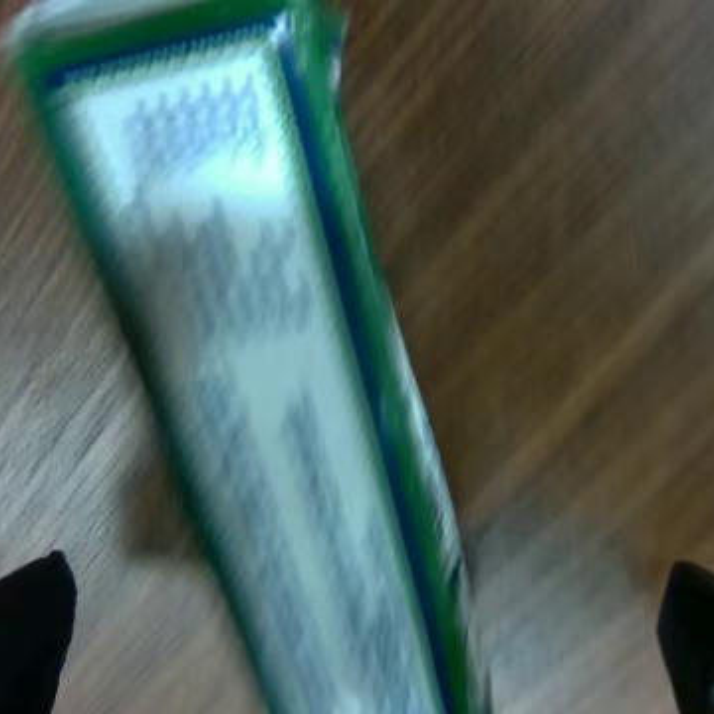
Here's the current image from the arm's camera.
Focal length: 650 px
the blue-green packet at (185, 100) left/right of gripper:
left
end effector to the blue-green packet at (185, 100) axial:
1.6 centimeters
